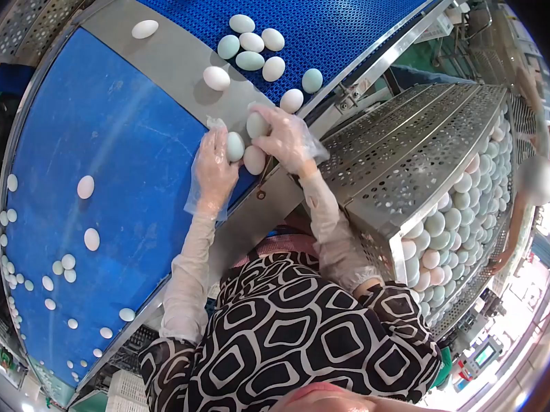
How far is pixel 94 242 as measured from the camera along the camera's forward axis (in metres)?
0.40

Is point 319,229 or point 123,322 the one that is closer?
point 319,229

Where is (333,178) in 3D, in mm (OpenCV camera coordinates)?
(136, -63, 473)

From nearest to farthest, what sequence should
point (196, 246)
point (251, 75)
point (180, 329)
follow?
1. point (180, 329)
2. point (196, 246)
3. point (251, 75)

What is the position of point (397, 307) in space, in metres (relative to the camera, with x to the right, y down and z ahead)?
(0.169, 0.136, 0.227)

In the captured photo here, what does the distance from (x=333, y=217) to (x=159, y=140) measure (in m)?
0.39

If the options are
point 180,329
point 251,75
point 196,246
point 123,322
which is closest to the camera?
point 180,329

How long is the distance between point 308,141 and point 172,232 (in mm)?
370

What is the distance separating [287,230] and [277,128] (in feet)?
0.99

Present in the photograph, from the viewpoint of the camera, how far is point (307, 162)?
0.36m

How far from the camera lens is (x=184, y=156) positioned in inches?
16.33

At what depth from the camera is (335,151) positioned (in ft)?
1.98

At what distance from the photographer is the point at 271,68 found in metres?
0.38

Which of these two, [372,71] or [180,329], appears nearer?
[180,329]

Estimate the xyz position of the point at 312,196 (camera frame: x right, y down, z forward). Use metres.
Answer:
(0.067, -0.017, 0.378)

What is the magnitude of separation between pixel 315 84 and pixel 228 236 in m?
0.41

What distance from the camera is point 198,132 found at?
404 mm

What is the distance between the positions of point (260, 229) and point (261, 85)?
1.129 feet

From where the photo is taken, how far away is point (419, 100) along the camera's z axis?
22.66 inches

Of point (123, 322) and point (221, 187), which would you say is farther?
point (123, 322)

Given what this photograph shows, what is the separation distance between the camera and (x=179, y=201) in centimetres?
44.6

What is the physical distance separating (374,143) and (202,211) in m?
0.46

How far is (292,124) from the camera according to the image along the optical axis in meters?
0.35
